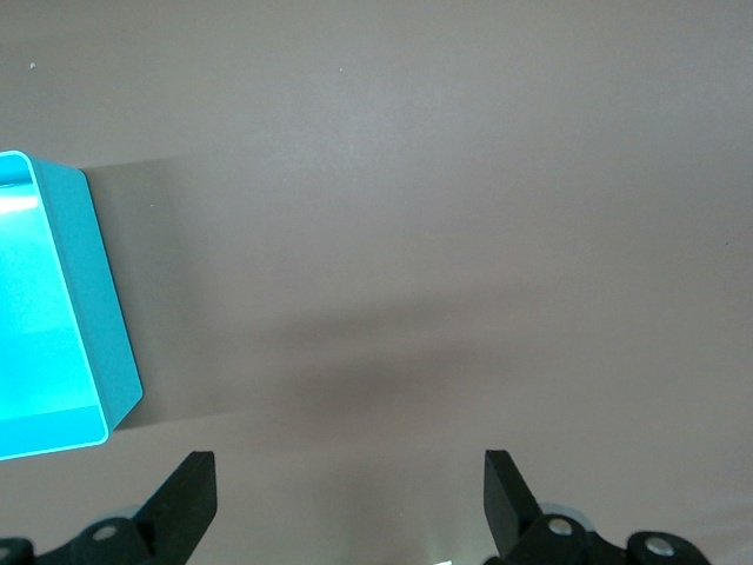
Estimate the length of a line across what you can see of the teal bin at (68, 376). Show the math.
Real span ≈ 32.1 cm
Edge pixels: (71, 168), (71, 447)
Span in the image = 447 - 168 = 279 px
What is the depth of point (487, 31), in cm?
53.3
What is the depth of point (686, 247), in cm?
59.0
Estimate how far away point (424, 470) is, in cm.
64.4
